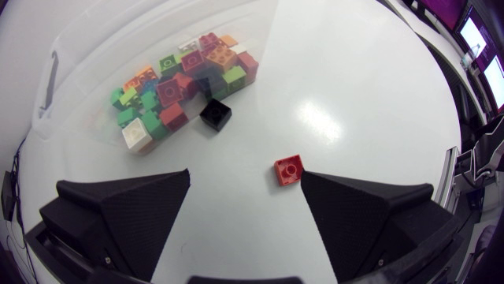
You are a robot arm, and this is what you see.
the red brick located at 289,170 depth (from camera) = 9 inches
